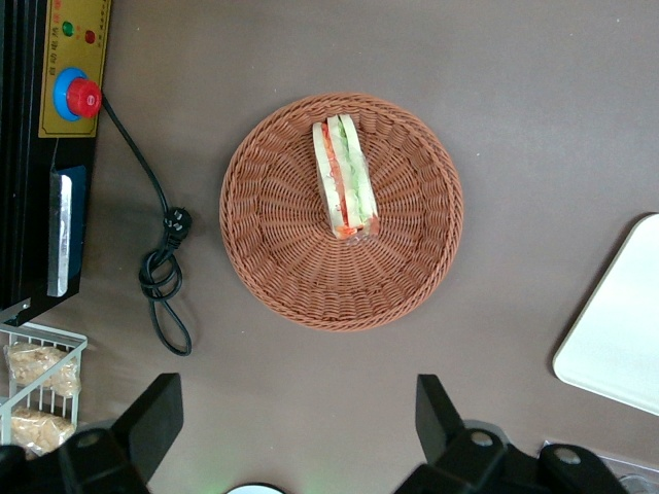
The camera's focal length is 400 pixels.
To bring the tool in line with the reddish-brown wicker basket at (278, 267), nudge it left.
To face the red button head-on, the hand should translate 10.4 inches left and 6.9 inches up.
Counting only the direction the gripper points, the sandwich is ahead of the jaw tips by 11.0 inches.
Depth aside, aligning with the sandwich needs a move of 1.1 inches right and 3.4 inches up.
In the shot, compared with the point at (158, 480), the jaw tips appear higher.
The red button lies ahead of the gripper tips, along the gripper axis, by 12.5 inches.
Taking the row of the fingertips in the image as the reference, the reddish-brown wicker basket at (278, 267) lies above it.
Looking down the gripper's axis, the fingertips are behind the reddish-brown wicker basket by 15.1 inches.
